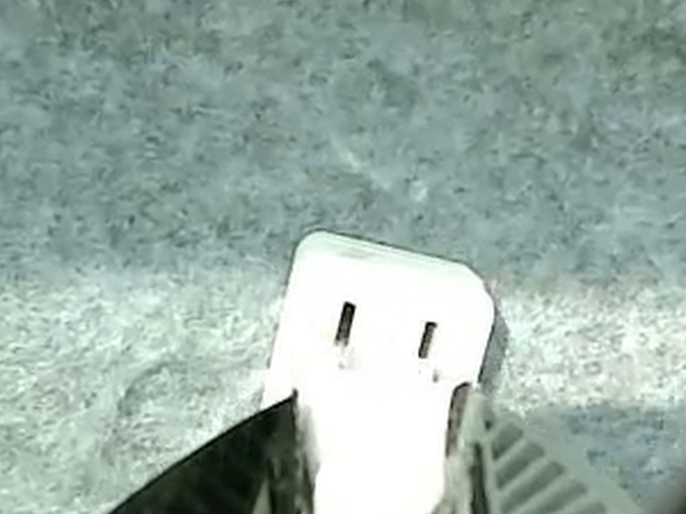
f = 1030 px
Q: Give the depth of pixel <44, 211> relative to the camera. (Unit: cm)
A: 15.9
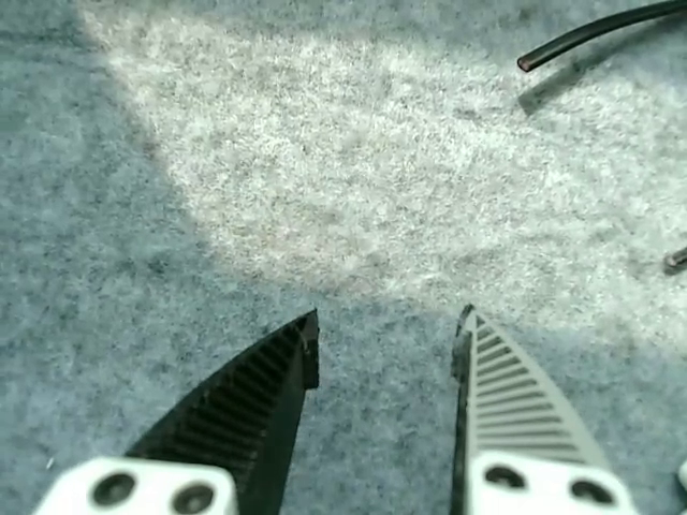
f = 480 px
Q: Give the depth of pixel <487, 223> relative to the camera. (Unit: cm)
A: 13.7
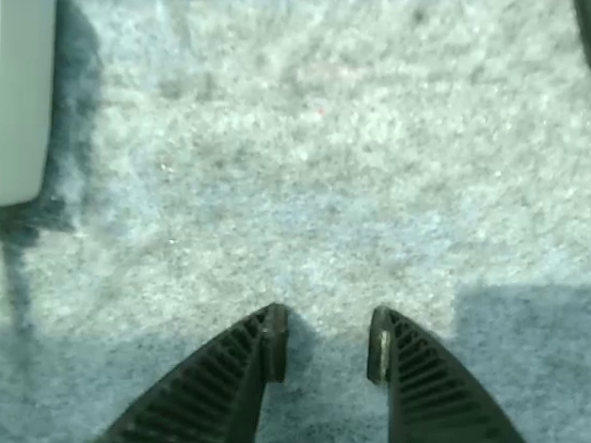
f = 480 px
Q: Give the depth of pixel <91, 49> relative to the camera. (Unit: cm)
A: 10.9
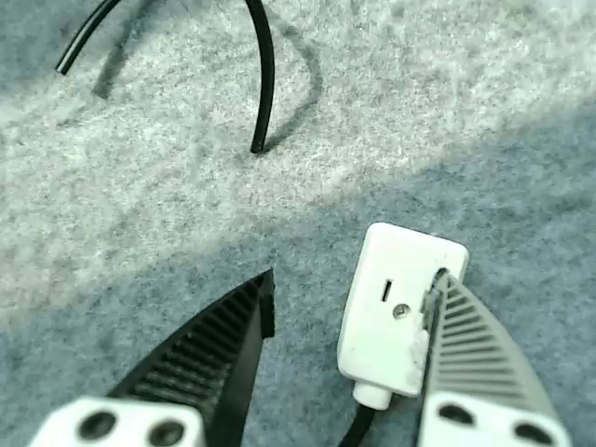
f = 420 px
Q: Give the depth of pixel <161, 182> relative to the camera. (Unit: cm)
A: 14.5
